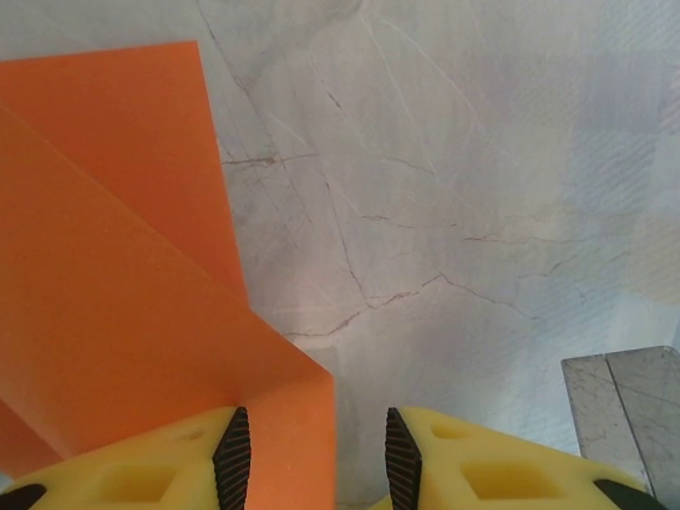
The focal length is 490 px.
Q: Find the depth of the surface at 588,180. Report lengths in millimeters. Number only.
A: 240
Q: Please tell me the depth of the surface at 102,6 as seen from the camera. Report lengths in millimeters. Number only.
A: 78
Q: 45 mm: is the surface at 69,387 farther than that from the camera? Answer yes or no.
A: yes
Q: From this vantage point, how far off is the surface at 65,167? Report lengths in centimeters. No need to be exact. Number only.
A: 7
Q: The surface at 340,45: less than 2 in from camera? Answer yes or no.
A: no
